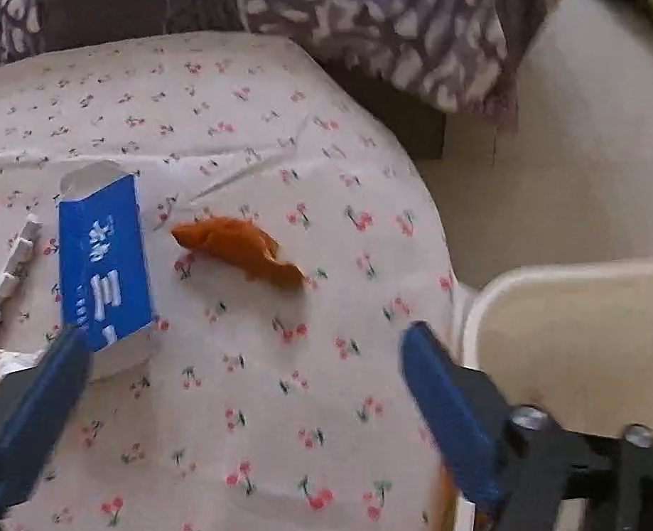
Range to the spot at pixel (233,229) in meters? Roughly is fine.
0.24
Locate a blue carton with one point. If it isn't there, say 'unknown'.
(101,261)
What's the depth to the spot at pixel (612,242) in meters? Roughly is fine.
0.51
